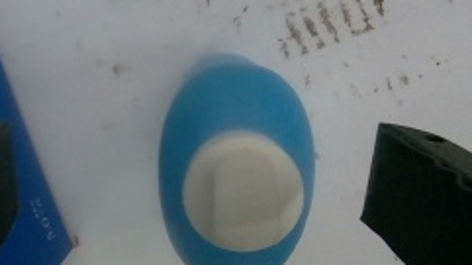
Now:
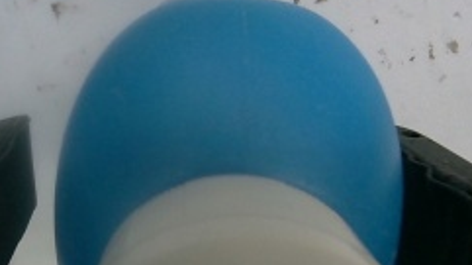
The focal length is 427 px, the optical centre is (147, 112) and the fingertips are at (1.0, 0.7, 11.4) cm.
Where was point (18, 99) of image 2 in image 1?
[91, 136]
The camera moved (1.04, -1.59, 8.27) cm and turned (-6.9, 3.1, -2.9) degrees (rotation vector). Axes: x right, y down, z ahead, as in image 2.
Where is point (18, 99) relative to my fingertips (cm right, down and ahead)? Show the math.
Match in image 1: (91, 136)
Lens distortion: small
With the camera's turn undone = (91, 136) rotated by (6.9, -3.1, 2.9) degrees = (67, 81)
Parallax in x = 67 - 18 = 49 px
Pixels from centre = 67 - 147 = -80 px
Depth = (focal length * move right - pixels from centre * move ahead) / parallax = (427 * 1.04 - (-80) * 8.27) / 49 = (444.08 - (-661.6)) / 49 = 1105.68 / 49 = 22.6 cm
Right of the camera = (x - centre x) * depth / focal length = (18 - 147) * 22.6 / 427 = -6.8 cm
Down from the camera = (y - centre y) * depth / focal length = (99 - 112) * 22.6 / 427 = -0.7 cm
From the fingertips = (right, down, depth) - fingertips = (-6.8, -0.7, 22.6) - (1.0, 0.7, 11.4) = (-7.8, -1.4, 11.2) cm
Would the fingertips close on that exact spot? no
